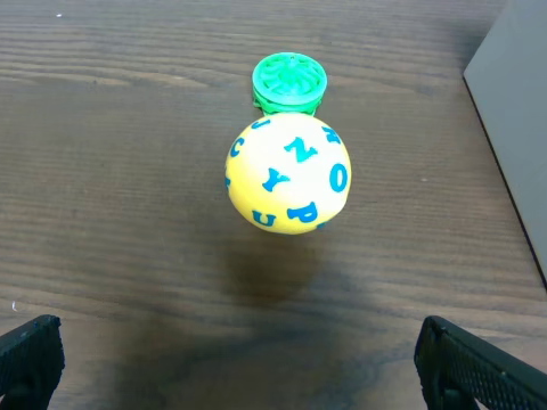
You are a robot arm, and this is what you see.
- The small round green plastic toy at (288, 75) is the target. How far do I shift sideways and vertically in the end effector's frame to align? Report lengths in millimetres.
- Right 38 millimetres, then up 40 millimetres
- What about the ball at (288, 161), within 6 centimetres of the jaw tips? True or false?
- False
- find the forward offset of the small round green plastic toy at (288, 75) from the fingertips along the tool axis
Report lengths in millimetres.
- Around 201 millimetres
